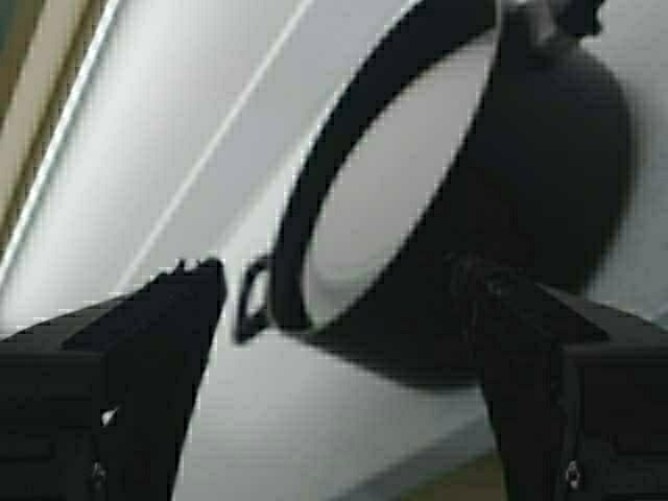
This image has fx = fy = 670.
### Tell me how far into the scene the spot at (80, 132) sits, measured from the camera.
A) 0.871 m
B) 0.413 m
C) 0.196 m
A

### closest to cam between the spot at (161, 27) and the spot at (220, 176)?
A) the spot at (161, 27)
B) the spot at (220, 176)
A

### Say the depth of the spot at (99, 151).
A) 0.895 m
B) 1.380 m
A

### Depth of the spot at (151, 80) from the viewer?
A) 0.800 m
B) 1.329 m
A

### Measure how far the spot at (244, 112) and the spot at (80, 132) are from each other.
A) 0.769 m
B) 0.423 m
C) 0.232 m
C

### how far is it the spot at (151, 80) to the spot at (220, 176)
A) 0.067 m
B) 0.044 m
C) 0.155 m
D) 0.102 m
C

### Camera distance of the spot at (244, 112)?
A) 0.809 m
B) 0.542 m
A

